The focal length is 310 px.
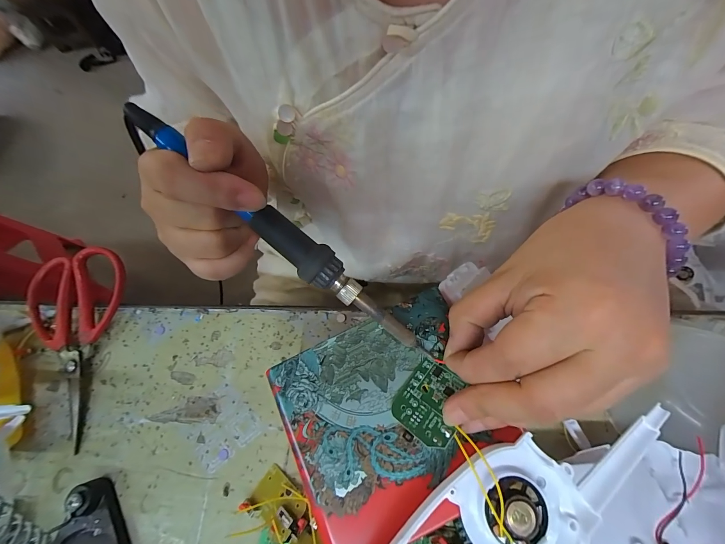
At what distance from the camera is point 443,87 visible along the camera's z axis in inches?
6.83

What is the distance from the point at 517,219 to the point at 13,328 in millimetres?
491

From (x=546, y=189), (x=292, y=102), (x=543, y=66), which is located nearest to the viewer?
(x=543, y=66)

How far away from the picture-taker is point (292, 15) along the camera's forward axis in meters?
0.164

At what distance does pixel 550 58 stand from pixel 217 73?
198 mm

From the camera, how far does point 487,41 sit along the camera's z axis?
0.154 metres

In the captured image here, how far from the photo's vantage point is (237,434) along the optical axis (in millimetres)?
260

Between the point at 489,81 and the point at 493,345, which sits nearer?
the point at 493,345

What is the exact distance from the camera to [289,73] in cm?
18.5

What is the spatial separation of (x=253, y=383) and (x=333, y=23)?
268 millimetres

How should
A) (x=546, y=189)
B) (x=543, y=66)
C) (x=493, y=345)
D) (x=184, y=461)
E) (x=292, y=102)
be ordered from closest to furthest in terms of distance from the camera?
(x=493, y=345)
(x=543, y=66)
(x=292, y=102)
(x=546, y=189)
(x=184, y=461)

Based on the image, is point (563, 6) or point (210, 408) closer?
point (563, 6)

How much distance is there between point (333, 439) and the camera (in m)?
0.166

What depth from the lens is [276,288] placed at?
0.436 metres

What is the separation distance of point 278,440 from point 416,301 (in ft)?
0.561

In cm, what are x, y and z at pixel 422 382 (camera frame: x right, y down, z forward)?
(3.3, 6.0, 16.9)

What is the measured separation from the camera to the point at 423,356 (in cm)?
17.7

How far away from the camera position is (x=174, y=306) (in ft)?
1.000

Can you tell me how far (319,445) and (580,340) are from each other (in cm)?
13.4

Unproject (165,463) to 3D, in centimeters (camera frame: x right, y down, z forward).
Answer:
(-16.5, 16.0, 25.9)

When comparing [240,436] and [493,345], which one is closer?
[493,345]

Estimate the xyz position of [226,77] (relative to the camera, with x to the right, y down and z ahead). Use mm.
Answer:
(-90, -129, 205)

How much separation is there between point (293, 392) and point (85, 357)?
25.0 cm
